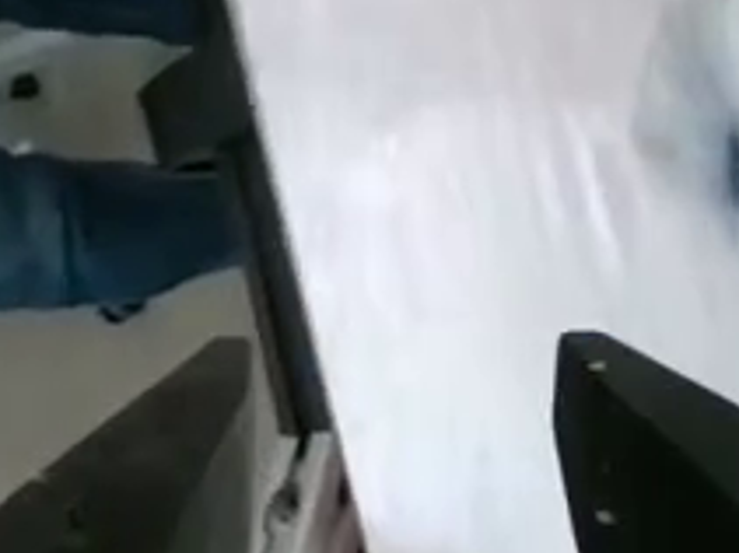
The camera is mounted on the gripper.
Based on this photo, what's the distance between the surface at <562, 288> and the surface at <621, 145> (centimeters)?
about 3cm
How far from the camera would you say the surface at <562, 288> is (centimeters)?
about 25cm
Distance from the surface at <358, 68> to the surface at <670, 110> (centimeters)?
about 8cm
